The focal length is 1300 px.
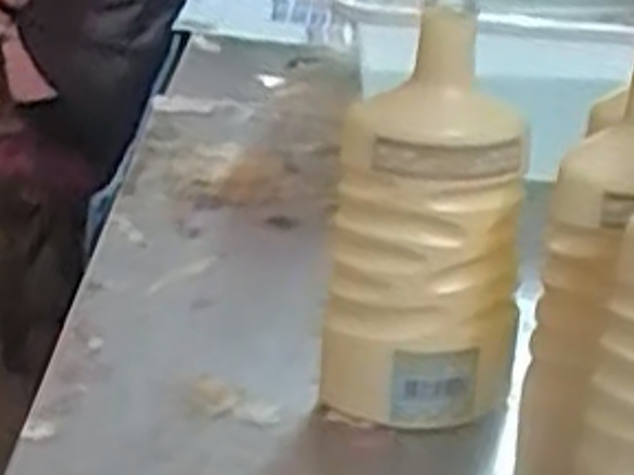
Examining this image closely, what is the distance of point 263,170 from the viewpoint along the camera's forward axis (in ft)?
3.624

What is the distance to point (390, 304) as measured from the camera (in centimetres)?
70.6

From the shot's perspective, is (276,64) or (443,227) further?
(276,64)

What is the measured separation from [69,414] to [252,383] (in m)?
0.114

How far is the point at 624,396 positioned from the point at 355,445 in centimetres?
17.8

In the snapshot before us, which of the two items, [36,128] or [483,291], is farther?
[36,128]

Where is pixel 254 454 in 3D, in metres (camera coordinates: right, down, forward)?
(-0.033, 0.115, 0.697)

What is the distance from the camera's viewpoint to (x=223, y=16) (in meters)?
1.485

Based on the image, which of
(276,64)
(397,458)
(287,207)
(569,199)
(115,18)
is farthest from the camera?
(115,18)

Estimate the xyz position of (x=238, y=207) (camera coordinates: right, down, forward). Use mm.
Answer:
(-60, -23, 1012)

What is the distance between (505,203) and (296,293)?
232 mm

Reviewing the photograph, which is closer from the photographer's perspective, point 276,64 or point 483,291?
point 483,291

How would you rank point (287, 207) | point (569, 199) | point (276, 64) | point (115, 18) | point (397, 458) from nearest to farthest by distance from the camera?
point (569, 199)
point (397, 458)
point (287, 207)
point (276, 64)
point (115, 18)

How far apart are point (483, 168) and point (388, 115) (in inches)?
2.24

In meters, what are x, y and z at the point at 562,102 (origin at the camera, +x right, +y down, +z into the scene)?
(0.206, -0.114, 1.083)

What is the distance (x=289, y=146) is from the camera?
1.131m

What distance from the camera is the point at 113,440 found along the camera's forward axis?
2.306ft

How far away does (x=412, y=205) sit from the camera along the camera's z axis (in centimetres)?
67.8

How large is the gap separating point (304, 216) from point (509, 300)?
27.4 centimetres

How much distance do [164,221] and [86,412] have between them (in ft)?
0.853

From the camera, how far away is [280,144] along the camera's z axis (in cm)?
114.7

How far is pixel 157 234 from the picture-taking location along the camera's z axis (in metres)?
0.948

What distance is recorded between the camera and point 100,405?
0.730 metres
